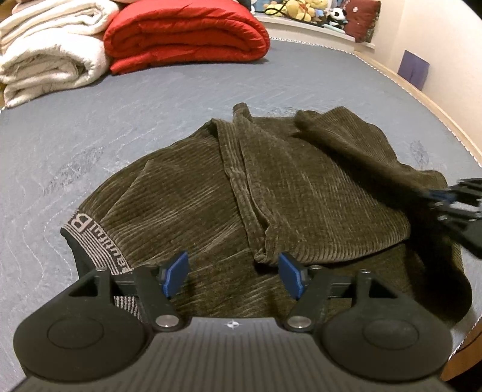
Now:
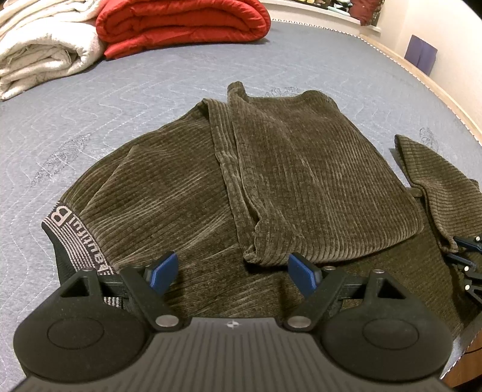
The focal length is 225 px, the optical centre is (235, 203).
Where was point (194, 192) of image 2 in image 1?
[208, 203]
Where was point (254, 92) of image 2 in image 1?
[256, 112]
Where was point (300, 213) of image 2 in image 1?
[302, 220]
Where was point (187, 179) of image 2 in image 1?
[200, 192]
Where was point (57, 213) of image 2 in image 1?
[77, 219]
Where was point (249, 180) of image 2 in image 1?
[258, 192]
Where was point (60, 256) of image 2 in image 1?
[81, 260]
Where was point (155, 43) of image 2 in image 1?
[160, 61]
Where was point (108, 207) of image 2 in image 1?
[128, 215]
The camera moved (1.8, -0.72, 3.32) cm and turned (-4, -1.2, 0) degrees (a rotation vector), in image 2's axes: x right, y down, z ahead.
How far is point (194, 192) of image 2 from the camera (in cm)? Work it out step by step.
Match in image 1: (208, 203)
Lens distortion: small
Without the rotation = (208, 203) rotated by (4, 1.2, 0) degrees = (213, 187)
Parallax in x = 213 - 194 = 19 px
Pixels from centre = 213 - 235 = -22 px
Depth = (focal length * move right - pixels from centre * move ahead) / parallax = (225 * 1.8 - (-22) * 3.32) / 19 = (405 - (-73.04)) / 19 = 478.04 / 19 = 25.2 cm
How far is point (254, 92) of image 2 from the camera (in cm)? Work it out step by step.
Match in image 1: (256, 112)
Lens distortion: too large to triangulate
Depth ~ 43.4 cm
